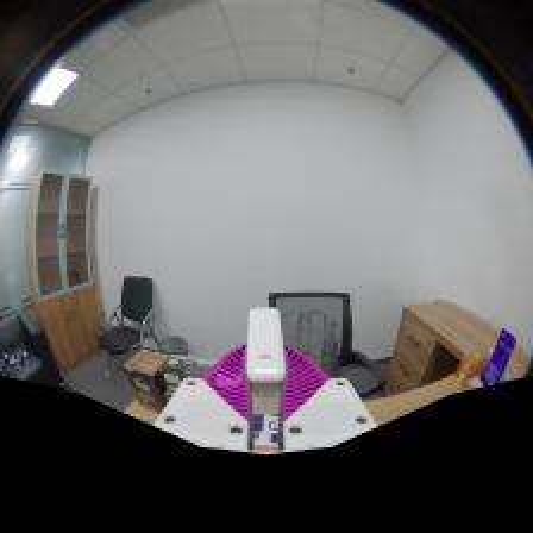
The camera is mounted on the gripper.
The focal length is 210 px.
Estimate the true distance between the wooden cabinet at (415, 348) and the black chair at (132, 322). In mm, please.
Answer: approx. 2302 mm
